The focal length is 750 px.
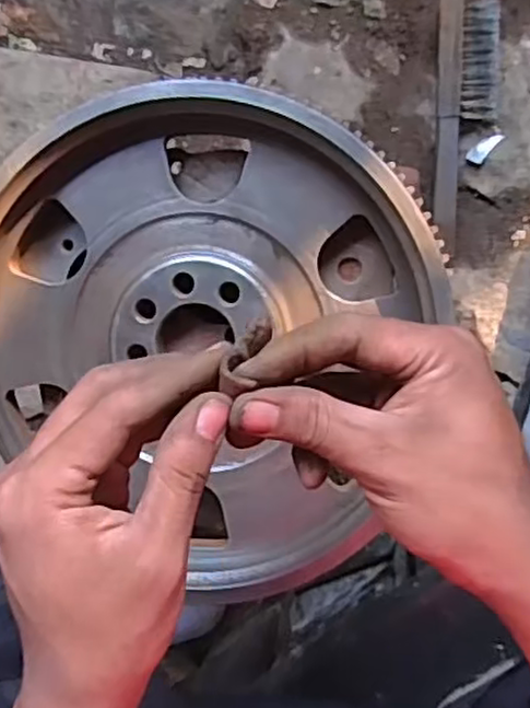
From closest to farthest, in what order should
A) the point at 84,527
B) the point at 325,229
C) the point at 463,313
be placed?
the point at 84,527 < the point at 325,229 < the point at 463,313

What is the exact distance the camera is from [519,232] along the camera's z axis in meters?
0.700

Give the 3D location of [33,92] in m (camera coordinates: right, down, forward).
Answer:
(-0.235, -0.265, 0.751)

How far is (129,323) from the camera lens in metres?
0.477

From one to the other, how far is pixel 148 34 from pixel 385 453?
0.617 m

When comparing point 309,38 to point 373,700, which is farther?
point 309,38

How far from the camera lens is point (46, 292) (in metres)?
0.486

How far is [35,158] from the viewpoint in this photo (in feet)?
1.473

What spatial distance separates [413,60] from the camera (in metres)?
0.713

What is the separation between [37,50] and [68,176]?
1.254ft

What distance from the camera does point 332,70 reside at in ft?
2.368

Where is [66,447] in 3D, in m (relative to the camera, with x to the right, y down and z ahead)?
(-0.071, 0.033, 0.271)

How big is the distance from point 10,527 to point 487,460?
6.69 inches

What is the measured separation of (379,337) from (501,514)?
7.6 centimetres

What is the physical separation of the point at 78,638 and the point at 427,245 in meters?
0.281

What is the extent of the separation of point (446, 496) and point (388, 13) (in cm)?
58.5

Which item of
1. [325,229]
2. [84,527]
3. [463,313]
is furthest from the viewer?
[463,313]

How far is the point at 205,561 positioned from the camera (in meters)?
0.481

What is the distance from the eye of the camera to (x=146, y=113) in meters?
0.451

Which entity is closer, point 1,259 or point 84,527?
point 84,527

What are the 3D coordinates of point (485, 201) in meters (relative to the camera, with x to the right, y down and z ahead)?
(0.209, -0.144, 0.702)

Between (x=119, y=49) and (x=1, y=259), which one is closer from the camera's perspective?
(x=1, y=259)

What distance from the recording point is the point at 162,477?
271 millimetres
